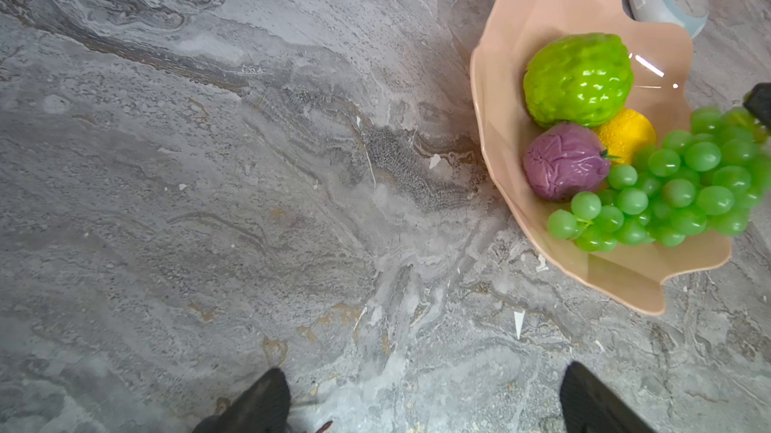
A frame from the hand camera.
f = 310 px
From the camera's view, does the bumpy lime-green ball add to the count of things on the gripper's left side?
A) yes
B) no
B
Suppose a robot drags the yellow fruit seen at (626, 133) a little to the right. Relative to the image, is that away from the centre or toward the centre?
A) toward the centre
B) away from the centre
B
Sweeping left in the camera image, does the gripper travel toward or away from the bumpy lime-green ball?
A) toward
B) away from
B
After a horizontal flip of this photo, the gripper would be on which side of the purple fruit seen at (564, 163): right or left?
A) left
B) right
B
